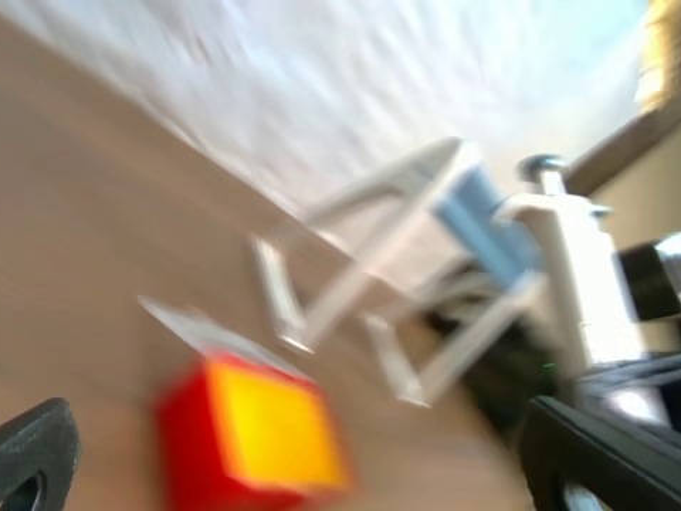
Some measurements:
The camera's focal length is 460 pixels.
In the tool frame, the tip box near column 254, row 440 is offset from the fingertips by 2.8 cm to the left, 14.9 cm down and 12.7 cm forward.
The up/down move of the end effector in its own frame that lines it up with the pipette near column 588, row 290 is 5.5 cm down.
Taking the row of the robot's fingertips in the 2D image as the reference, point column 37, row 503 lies below it.
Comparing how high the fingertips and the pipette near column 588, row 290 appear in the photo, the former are lower.
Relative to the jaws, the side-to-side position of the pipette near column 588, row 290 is 15.7 cm to the right.
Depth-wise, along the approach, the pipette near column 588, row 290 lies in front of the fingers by 15.8 cm.
